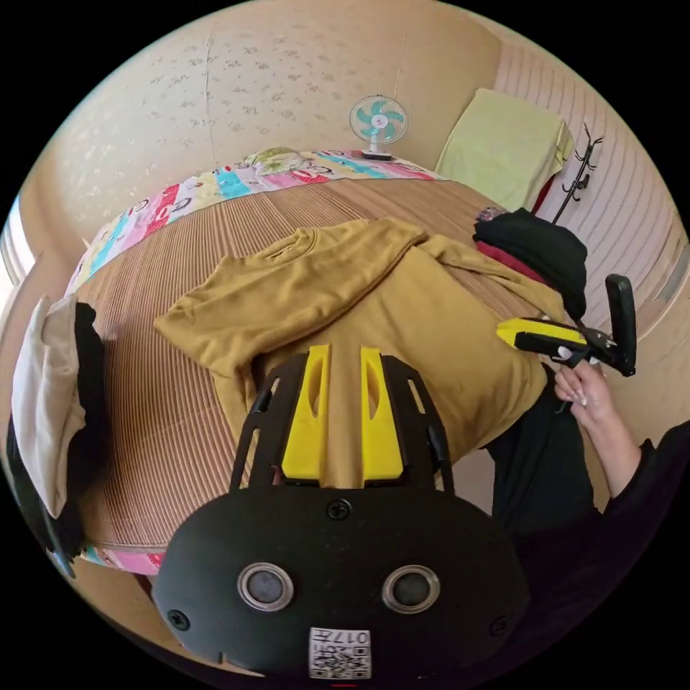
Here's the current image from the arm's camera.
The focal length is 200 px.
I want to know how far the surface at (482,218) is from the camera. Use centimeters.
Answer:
The camera is 61.3 cm from the surface at (482,218).
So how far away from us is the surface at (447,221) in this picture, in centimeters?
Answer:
It's 56.5 cm away.
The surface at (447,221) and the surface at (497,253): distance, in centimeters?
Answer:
Looks like 21.5 cm.
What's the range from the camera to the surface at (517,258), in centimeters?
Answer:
43.4 cm or so.
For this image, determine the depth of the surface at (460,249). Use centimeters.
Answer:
About 41.2 cm.
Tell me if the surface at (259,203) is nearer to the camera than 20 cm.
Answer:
no
